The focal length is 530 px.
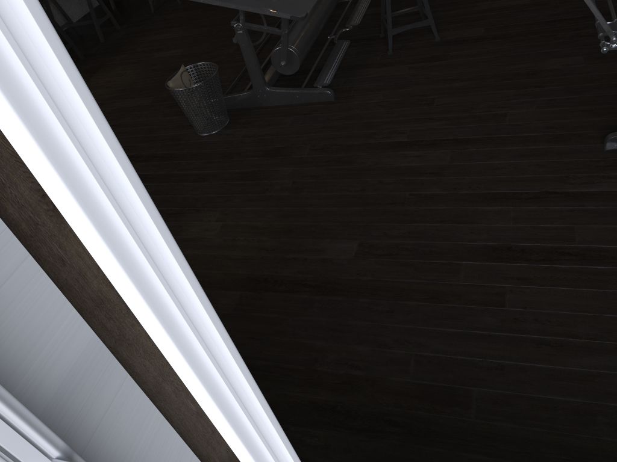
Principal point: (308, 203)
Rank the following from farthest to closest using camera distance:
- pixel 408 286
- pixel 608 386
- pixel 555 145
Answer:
pixel 555 145
pixel 408 286
pixel 608 386

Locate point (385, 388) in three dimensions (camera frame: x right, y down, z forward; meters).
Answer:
(0.26, 0.63, 1.81)

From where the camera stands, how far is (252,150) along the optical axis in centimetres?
321

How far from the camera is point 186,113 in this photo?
11.3 feet

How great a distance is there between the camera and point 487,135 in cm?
274

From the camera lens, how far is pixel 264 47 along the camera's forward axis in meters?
4.41

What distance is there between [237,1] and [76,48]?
3019 millimetres

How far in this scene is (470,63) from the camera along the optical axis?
3352 mm

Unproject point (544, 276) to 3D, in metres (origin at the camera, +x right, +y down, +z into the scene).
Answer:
(0.88, 0.27, 1.99)

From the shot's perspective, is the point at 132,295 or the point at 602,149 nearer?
the point at 132,295

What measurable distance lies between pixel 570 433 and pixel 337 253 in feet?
3.68

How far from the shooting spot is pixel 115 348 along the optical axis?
0.80m

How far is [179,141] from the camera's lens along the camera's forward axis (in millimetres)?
3537

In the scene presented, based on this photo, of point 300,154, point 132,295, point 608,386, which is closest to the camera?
point 132,295

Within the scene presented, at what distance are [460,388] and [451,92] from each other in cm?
192

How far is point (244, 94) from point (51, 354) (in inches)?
122

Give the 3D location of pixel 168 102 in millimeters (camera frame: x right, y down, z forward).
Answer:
(-1066, -766, 4059)

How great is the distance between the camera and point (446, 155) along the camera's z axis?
2.70 m

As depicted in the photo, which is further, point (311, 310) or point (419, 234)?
point (419, 234)

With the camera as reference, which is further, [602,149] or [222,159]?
[222,159]

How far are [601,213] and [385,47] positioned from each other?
7.01 feet

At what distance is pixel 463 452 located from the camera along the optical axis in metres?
1.59

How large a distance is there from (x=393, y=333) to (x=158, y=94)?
3026 mm
